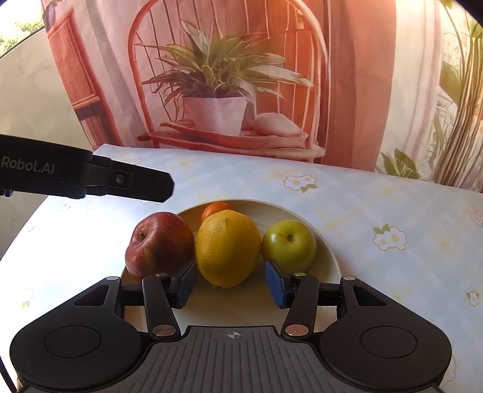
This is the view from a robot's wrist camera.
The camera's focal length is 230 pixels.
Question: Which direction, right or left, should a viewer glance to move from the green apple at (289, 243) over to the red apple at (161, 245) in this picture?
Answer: left

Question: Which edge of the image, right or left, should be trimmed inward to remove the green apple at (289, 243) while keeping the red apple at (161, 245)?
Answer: right

